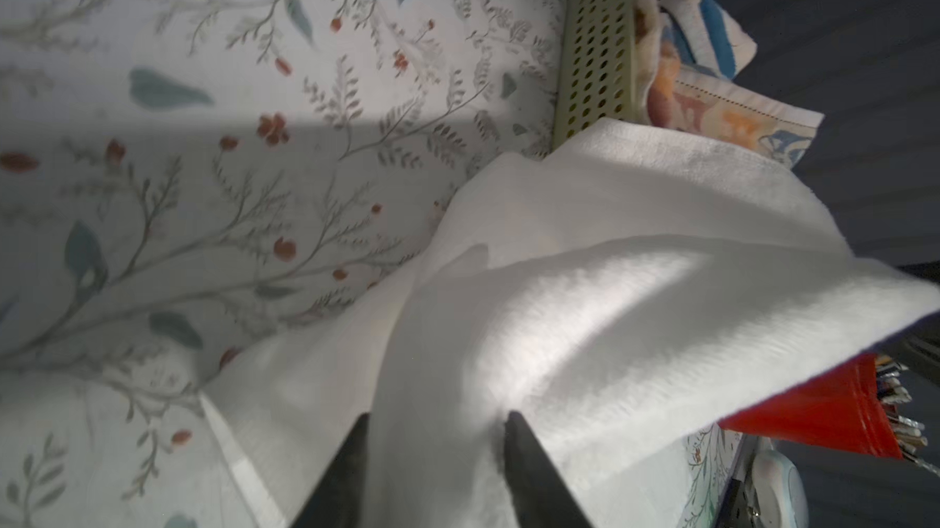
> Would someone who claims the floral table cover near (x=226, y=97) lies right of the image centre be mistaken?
yes
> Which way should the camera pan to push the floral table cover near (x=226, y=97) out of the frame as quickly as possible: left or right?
right
